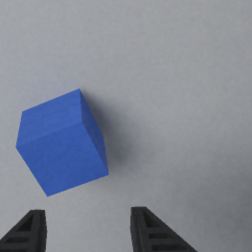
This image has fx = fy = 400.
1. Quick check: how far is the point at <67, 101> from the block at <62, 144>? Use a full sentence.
Taking depth into account, the point at <67, 101> and the block at <62, 144> are 1.1 inches apart.
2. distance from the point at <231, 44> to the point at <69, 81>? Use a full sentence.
The actual distance between the point at <231, 44> and the point at <69, 81> is close to 3.4 inches.
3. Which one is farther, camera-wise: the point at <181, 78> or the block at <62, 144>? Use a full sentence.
Of the point at <181, 78> and the block at <62, 144>, the camera is farther from the point at <181, 78>.
